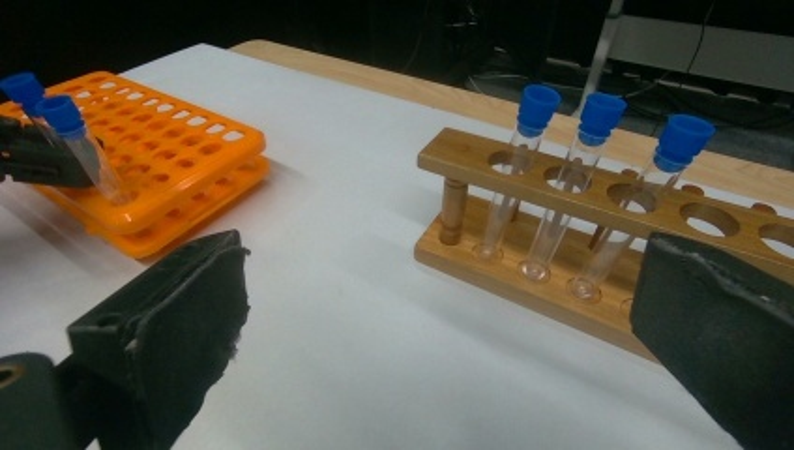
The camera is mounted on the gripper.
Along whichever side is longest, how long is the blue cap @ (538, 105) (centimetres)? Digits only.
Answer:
2.2
